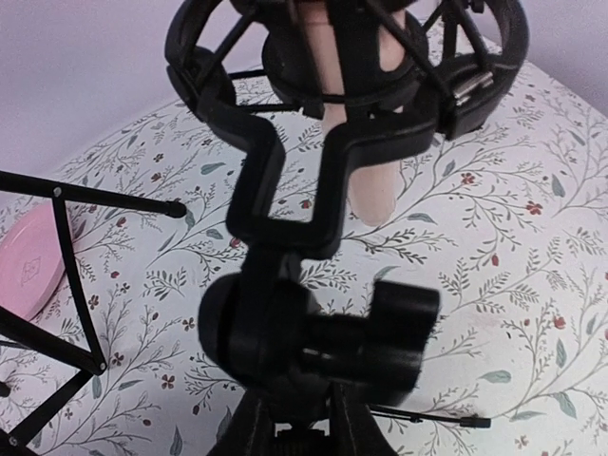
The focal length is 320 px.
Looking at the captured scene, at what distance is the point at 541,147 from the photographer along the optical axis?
300 millimetres

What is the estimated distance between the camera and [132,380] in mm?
238

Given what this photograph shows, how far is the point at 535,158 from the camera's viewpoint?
0.293 meters

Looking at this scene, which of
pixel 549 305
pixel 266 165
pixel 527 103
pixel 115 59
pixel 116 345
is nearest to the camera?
pixel 266 165

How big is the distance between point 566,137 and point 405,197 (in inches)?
9.78

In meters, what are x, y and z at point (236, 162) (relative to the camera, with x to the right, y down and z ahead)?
(-0.076, -0.071, 0.371)

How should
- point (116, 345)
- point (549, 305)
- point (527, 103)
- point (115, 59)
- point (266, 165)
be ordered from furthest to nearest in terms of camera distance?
point (115, 59)
point (527, 103)
point (116, 345)
point (549, 305)
point (266, 165)

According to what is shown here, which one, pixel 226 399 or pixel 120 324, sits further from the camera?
pixel 120 324

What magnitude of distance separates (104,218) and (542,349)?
48.5 cm

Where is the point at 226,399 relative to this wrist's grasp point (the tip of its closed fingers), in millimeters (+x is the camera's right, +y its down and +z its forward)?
(-58, 83, 126)

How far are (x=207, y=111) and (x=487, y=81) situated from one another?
0.230 feet

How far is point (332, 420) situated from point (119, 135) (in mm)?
556

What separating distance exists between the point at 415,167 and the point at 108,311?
34.9 cm

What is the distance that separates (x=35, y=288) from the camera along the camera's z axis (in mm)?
316

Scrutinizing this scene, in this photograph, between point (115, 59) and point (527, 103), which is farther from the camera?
point (115, 59)

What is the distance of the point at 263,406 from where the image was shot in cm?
7.1

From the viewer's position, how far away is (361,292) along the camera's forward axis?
0.829ft

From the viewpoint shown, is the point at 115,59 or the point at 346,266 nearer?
the point at 346,266

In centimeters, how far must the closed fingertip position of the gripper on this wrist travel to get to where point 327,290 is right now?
16.7

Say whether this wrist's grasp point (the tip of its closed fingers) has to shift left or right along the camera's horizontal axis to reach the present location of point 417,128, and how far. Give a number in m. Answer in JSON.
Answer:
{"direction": "right", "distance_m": 0.023}

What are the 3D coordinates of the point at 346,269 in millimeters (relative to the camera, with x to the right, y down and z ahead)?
(38, 38, 266)

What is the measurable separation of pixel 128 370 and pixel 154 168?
0.858 feet

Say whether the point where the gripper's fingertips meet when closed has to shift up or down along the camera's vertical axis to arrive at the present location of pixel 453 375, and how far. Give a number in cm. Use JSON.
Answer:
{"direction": "down", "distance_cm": 5.8}

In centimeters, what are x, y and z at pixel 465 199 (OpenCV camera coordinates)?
(15.8, -2.4, 28.2)

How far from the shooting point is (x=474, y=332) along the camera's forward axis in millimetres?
213

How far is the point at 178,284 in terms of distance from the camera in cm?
28.8

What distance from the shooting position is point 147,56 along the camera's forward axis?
445 millimetres
